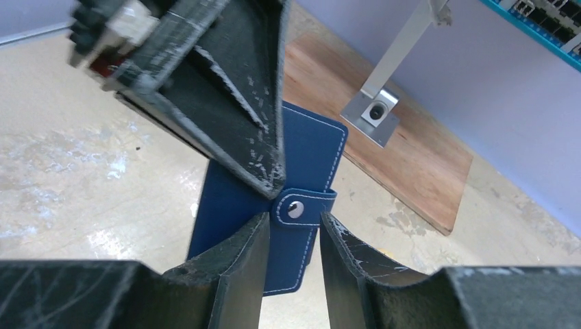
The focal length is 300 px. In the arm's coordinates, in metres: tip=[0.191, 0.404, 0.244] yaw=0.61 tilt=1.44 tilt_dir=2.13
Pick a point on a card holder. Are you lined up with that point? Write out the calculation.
Card holder: at (311, 147)
Where the gripper would land if lowered vertically: (286, 228)
Error right in the picture ≈ 0.005 m
Error up in the picture ≈ 0.037 m
Picture right, in the arm's axes = (cos(yaw), sin(yaw)) = (cos(0.61), sin(0.61)) = (0.820, 0.573)
Picture up, in the arm's axes = (-sin(yaw), cos(yaw)) = (-0.573, 0.820)
Move = error right × picture right + error up × picture up = 0.005 × (0.820, 0.573) + 0.037 × (-0.573, 0.820) = (-0.017, 0.033) m
Goal = tip + move = (0.191, 0.404) + (-0.017, 0.033) = (0.174, 0.437) m
Distance to move = √((-0.017)² + 0.033²) = 0.037 m
Lined up (within 0.02 m)? 0.037 ≥ 0.02, so no
